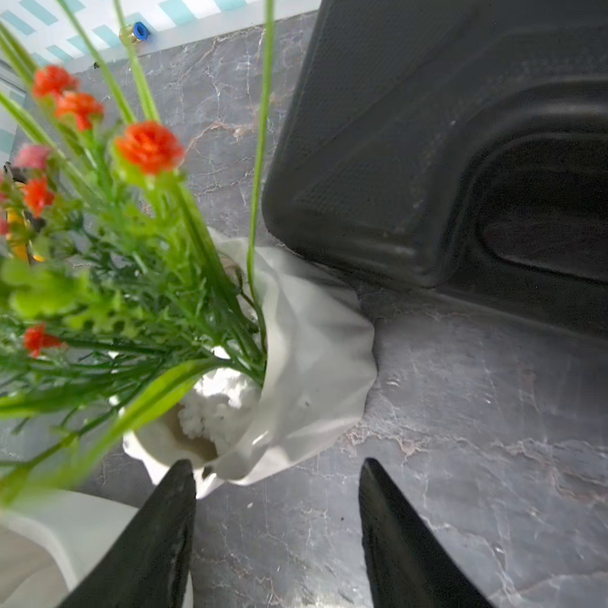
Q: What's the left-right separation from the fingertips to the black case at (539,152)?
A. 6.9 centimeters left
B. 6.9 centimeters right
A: B
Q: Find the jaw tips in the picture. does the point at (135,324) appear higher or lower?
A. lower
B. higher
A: B
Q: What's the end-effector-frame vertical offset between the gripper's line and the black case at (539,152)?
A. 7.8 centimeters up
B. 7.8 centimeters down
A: A
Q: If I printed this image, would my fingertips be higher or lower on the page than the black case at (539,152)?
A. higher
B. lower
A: B
